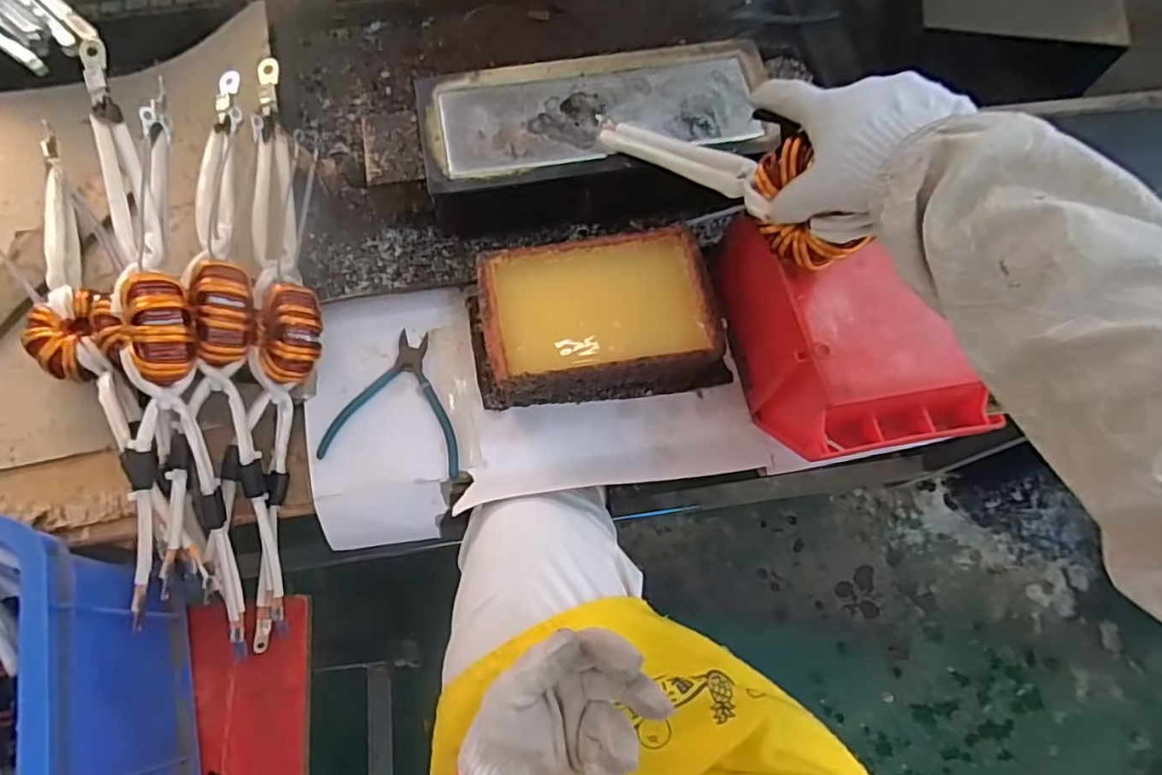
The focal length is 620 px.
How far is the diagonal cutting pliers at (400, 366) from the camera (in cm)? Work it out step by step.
Edge pixels: (426, 332), (317, 459)
Actual size across the view: about 15.5 cm
Size in pixels = sqrt((426 - 317)^2 + (459 - 332)^2) = 167 px
Depth = focal length * actual size / size in pixels = 620 * 15.5 / 167 = 57.5 cm
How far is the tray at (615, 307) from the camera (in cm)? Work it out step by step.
Edge pixels: (473, 337), (716, 303)
Actual size across the view: about 22.5 cm
Size in pixels = sqrt((716 - 473)^2 + (337 - 303)^2) = 245 px
Depth = focal length * actual size / size in pixels = 620 * 22.5 / 245 = 56.9 cm
